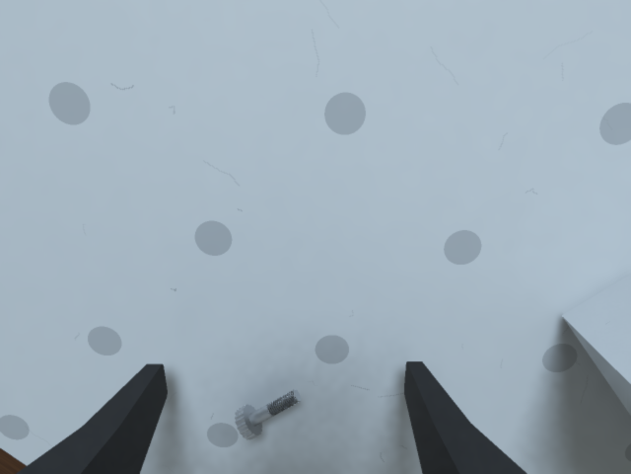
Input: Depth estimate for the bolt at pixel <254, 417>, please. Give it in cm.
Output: Approx. 16.4 cm
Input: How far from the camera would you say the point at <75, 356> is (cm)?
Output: Approx. 16.6 cm
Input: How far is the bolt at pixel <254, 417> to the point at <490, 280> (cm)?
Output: Approx. 9.8 cm
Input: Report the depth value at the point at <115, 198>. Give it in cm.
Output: Approx. 14.5 cm
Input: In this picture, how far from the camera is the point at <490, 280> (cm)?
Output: Approx. 15.3 cm
